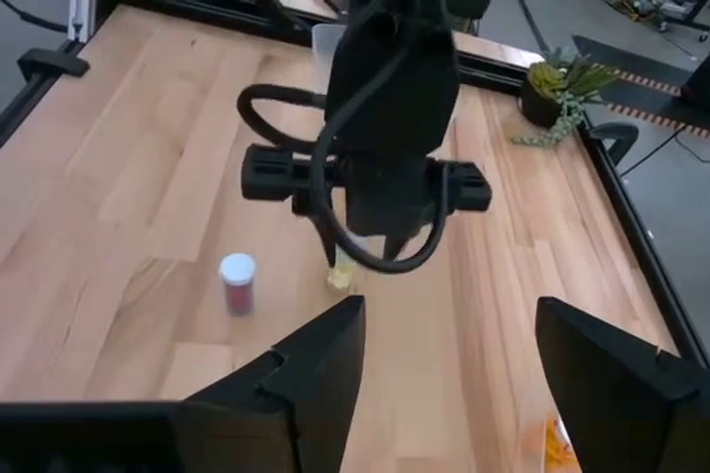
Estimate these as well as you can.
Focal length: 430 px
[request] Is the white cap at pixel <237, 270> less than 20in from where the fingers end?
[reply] yes
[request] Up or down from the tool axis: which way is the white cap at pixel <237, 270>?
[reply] down
